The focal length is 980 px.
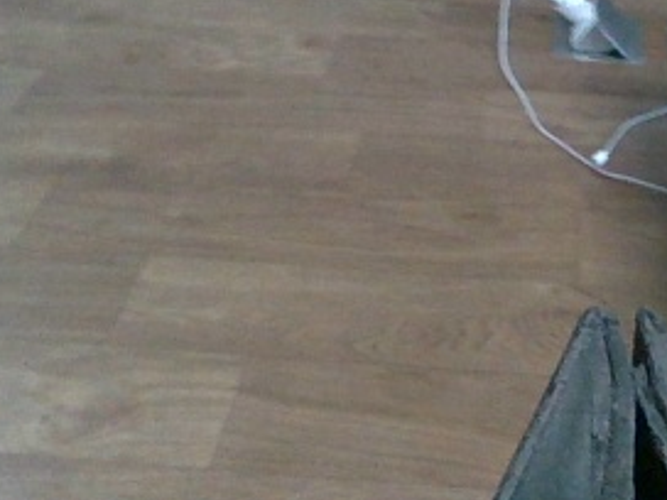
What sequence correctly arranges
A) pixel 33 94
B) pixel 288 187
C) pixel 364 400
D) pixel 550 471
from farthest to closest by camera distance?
pixel 33 94
pixel 288 187
pixel 364 400
pixel 550 471

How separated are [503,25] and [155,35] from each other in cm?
46.0

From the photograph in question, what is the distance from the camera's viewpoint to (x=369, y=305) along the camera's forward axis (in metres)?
0.91

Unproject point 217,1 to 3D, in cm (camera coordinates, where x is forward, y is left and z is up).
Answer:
(139.1, 16.0, 34.9)

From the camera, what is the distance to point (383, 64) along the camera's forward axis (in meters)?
1.23

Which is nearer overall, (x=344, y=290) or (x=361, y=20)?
(x=344, y=290)

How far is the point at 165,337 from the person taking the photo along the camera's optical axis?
0.90 metres

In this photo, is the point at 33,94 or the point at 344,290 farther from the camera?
the point at 33,94

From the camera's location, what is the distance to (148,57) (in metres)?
1.28

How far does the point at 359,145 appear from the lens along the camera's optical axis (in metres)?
1.10

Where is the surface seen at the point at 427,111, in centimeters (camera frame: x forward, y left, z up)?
(114.2, -11.1, 16.3)

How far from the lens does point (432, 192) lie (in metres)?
1.03

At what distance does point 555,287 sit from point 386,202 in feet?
0.69

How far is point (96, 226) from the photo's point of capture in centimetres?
102.2

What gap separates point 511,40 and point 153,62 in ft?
1.50

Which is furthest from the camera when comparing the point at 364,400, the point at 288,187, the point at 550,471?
the point at 288,187

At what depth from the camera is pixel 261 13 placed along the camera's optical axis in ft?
4.46

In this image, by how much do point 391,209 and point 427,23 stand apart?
406 millimetres

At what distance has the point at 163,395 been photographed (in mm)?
846

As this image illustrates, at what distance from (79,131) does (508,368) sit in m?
0.59

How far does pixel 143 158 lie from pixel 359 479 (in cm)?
49.5

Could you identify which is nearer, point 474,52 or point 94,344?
point 94,344

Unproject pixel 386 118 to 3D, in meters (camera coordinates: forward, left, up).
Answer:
(1.138, -0.062, 0.153)
